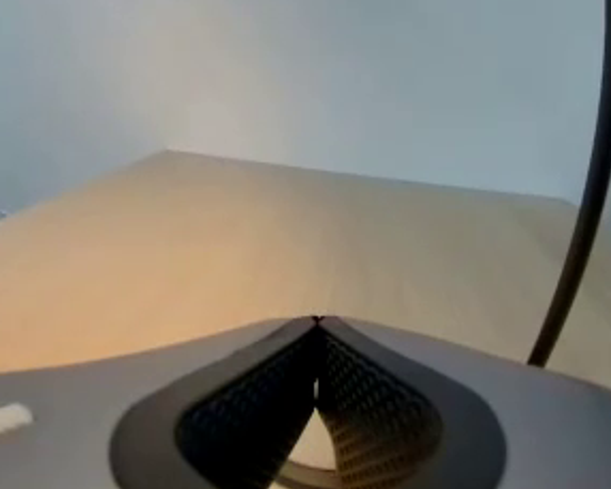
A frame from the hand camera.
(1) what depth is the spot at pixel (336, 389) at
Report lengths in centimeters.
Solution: 10.0 centimeters
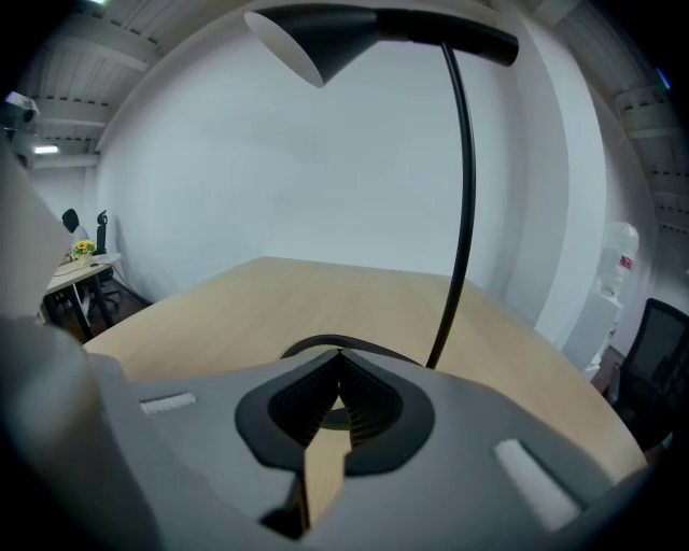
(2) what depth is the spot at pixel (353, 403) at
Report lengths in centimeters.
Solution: 8.6 centimeters
